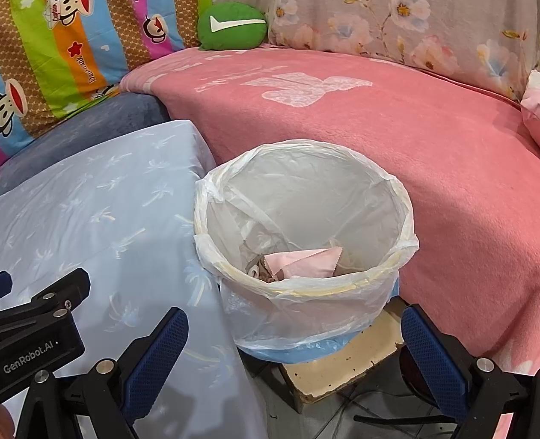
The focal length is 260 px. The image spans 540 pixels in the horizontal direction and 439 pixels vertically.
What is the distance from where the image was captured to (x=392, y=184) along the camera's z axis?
0.30 m

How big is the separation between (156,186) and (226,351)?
0.26m

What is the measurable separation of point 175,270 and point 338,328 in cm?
17.3

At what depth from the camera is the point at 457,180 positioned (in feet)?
0.87

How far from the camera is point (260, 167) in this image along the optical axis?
37.5 cm

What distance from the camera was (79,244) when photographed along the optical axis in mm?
282

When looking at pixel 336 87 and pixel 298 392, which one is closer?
pixel 298 392

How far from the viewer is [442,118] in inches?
15.67

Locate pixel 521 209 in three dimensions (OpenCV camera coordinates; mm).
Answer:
(321, -22, 226)

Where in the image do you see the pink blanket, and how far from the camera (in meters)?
(465,163), 0.292 meters

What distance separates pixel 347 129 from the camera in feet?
1.18

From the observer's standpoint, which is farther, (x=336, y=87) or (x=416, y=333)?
(x=336, y=87)

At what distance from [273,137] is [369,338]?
0.39 meters

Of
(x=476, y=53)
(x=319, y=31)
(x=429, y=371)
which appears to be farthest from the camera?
(x=319, y=31)

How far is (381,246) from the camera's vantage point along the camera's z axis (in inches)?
13.02

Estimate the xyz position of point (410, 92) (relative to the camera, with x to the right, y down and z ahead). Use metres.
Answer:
(0.316, -0.305, 0.504)

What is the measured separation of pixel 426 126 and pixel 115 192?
51.0 centimetres

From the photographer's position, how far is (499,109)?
47.1 cm
